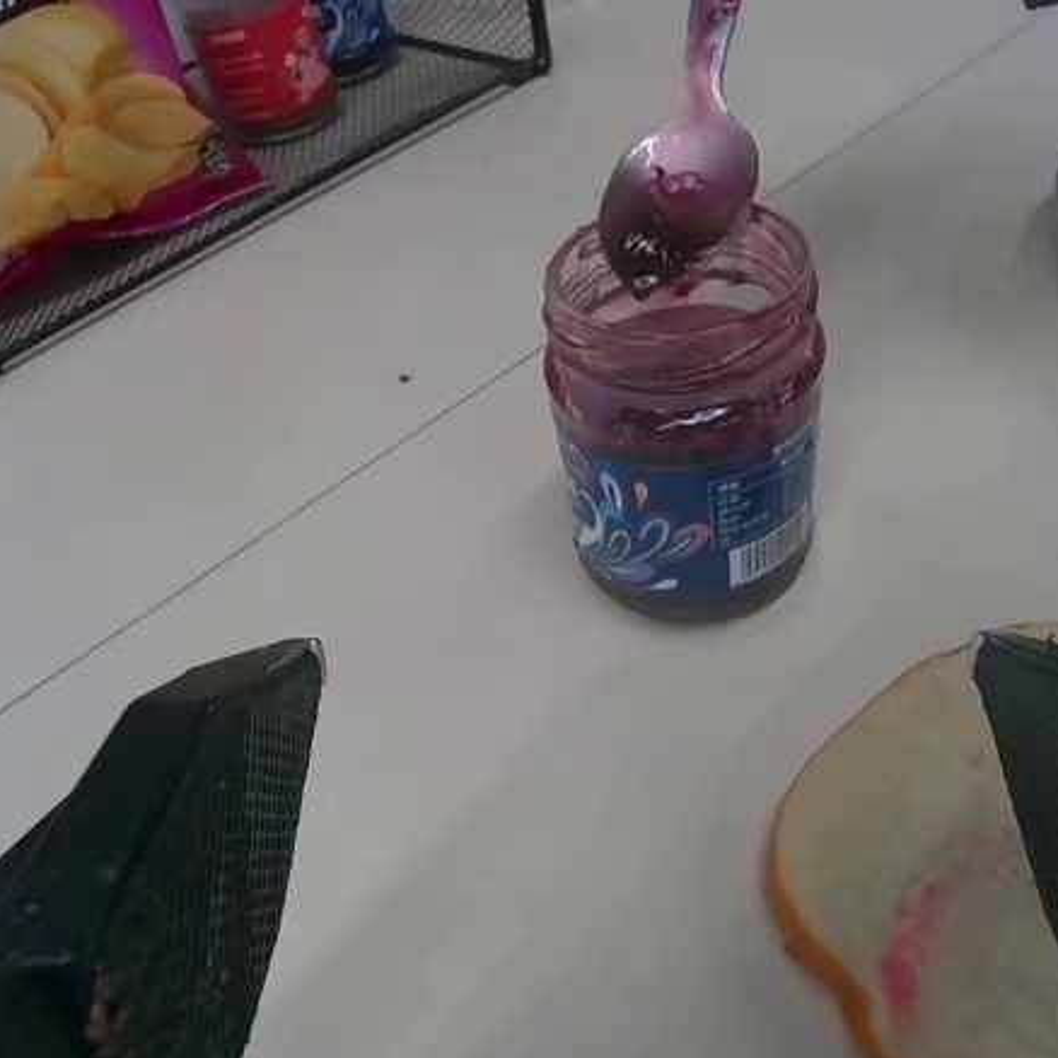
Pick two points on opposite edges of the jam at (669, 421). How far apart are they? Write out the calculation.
Real span ~ 5.2 cm
Opposite edges: (559, 433), (818, 406)
Span in pixels = sqrt((818 - 559)**2 + (433 - 406)**2) = 260 px
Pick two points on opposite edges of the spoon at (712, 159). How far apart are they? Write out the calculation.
Real span ~ 2.2 cm
Opposite edges: (652, 131), (757, 180)
Span in pixels = sqrt((757 - 652)**2 + (180 - 131)**2) = 116 px
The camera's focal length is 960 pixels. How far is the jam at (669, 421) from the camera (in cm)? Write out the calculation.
Distance = focal length * real span / span in pixels = 960 * 5.2 / 260 = 19.2 cm
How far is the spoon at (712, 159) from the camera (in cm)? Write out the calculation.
Distance = focal length * real span / span in pixels = 960 * 2.2 / 116 = 18.2 cm
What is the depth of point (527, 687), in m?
0.217
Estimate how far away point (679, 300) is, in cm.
17.5
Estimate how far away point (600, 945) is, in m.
0.175
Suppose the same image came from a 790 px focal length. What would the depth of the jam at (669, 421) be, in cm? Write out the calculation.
Distance = focal length * real span / span in pixels = 790 * 5.2 / 260 = 15.8 cm
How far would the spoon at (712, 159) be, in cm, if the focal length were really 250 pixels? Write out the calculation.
Distance = focal length * real span / span in pixels = 250 * 2.2 / 116 = 4.7 cm
